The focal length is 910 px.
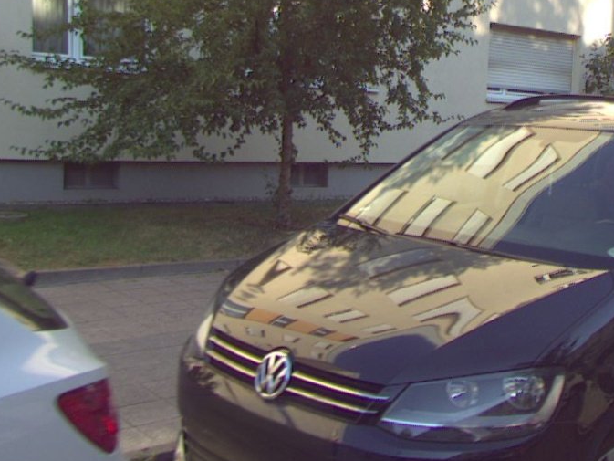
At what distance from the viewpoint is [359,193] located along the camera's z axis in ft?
14.0

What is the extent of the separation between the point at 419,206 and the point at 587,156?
108 cm

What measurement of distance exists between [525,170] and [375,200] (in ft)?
3.63

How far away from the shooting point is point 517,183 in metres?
5.05

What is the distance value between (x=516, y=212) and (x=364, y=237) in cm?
174

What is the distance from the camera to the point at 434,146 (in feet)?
14.7

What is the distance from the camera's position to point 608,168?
5.66 meters

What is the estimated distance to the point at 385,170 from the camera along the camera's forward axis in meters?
4.41

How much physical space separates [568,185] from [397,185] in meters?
1.16

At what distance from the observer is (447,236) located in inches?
144

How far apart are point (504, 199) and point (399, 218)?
115 cm

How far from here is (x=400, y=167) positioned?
4374mm

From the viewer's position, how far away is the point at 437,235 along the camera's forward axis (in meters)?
3.62

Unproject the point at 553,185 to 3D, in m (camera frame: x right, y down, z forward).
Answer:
(1.39, -0.24, 5.00)

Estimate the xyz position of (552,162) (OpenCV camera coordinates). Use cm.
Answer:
(118, -31, 423)

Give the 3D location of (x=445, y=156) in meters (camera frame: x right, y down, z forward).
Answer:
(0.70, -0.35, 4.45)

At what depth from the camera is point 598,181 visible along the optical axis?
18.6 feet

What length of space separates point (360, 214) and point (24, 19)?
8797 millimetres
